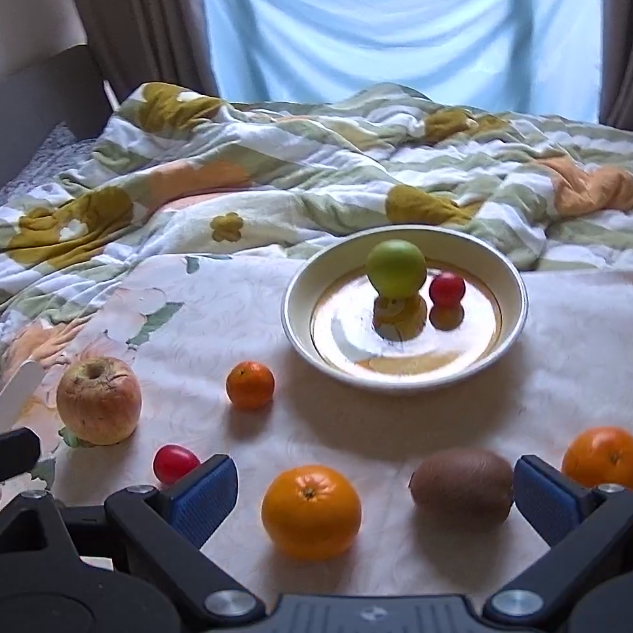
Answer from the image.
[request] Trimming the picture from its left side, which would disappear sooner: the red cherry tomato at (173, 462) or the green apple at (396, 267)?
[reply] the red cherry tomato
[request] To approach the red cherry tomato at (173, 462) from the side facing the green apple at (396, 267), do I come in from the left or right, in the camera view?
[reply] right
